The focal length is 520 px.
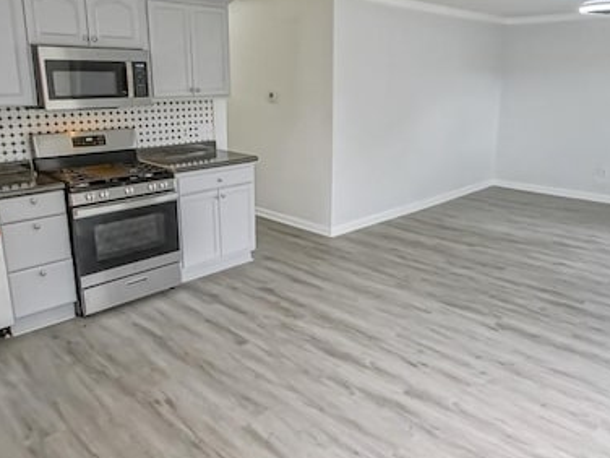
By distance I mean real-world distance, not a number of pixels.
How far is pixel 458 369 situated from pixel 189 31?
10.5 feet

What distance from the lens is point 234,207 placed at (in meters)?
4.49

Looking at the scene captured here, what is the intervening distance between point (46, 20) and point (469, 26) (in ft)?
16.6

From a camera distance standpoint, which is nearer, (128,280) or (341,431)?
(341,431)

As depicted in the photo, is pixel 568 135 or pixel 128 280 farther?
pixel 568 135

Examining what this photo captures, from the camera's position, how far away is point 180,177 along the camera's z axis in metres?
4.04

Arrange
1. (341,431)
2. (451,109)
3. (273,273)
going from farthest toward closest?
(451,109) > (273,273) > (341,431)

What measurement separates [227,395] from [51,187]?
5.82ft

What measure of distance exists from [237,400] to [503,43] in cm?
655

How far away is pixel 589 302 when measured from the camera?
3788 millimetres

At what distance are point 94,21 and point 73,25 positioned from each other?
0.14 meters

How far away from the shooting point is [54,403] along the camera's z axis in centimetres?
288

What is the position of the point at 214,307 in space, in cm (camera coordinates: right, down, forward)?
(-64, 56, 390)

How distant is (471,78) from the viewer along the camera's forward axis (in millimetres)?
6728

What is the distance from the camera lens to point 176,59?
4.11 meters

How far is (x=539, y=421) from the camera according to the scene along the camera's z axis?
2.55 metres

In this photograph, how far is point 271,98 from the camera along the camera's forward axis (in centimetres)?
569

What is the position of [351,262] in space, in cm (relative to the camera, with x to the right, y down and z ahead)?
(43, 30, 471)

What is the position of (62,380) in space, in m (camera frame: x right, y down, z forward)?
(-1.32, 0.83, 3.07)

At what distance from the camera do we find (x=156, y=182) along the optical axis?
3.88 m

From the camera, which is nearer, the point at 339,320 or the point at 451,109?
the point at 339,320

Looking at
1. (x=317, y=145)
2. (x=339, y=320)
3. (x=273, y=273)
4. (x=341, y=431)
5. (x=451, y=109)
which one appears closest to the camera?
(x=341, y=431)

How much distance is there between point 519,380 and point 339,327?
1.20 metres
